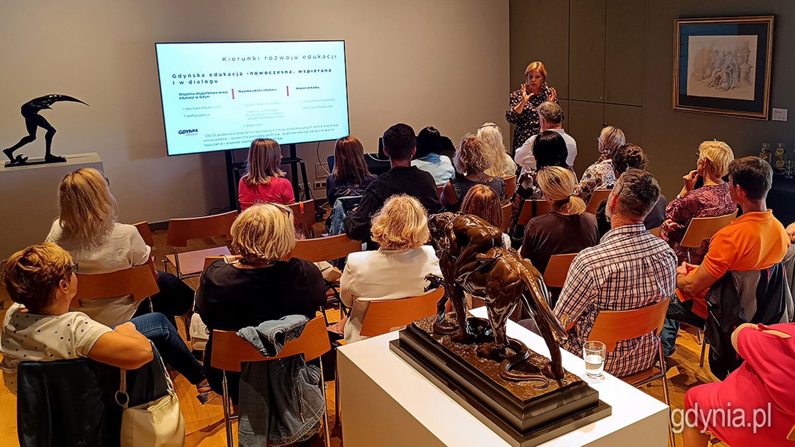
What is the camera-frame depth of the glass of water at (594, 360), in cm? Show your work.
Opposite edges: (594, 340), (594, 380)
True size across the view: about 11.1 cm
Size in the image = 380 - 340 = 40 px
Focal length: about 680 px
Distance = focal length * true size / size in the image = 680 * 11.1 / 40 = 188.7 cm
